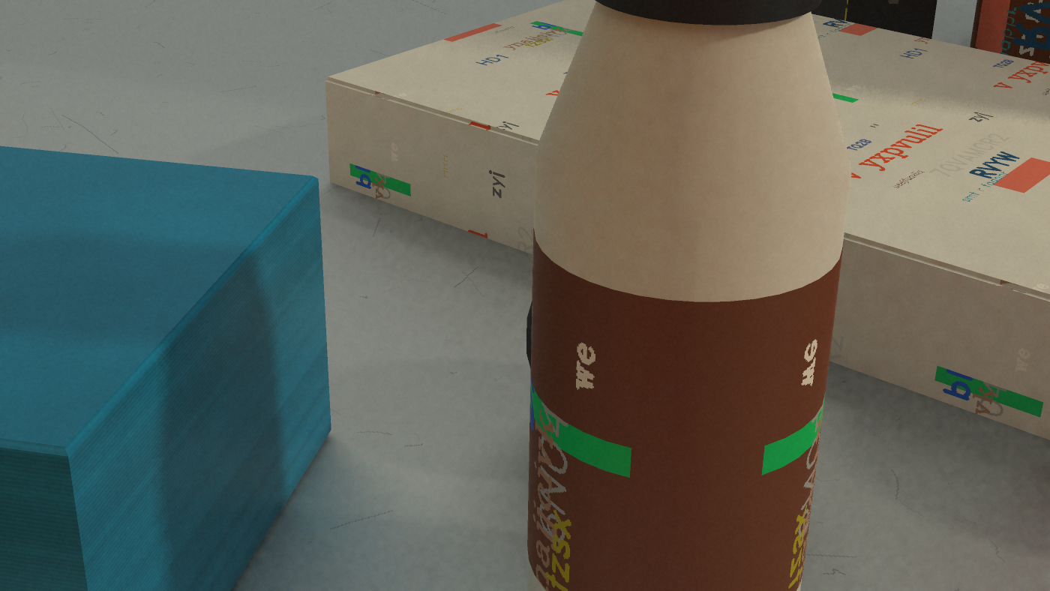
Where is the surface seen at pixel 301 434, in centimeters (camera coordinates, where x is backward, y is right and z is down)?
(-26.8, -4.1, 2.5)

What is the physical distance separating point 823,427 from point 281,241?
4.51 inches

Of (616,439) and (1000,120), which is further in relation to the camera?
(1000,120)

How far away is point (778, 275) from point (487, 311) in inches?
6.00

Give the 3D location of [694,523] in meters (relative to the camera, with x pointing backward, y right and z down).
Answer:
(-0.201, 0.023, 0.031)

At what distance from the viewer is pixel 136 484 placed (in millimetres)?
201

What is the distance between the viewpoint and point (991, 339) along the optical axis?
289 millimetres

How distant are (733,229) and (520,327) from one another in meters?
0.15

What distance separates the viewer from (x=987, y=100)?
37.9 centimetres

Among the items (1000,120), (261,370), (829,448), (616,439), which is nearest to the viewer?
(616,439)

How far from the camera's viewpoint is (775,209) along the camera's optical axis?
0.18 m

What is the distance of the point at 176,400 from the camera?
21.1 centimetres

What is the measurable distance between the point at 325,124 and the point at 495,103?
3.46 inches

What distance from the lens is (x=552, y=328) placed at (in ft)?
0.66

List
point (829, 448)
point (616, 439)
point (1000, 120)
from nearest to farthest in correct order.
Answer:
point (616, 439) < point (829, 448) < point (1000, 120)

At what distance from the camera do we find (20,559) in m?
0.19

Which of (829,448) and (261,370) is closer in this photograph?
(261,370)

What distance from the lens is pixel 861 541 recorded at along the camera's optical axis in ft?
0.84

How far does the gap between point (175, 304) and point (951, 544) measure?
0.14 metres

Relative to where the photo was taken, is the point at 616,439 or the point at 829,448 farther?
the point at 829,448

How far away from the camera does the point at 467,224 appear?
372mm

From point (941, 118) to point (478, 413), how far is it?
150 millimetres

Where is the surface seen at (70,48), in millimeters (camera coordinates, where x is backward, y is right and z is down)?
(-505, -156, -85)
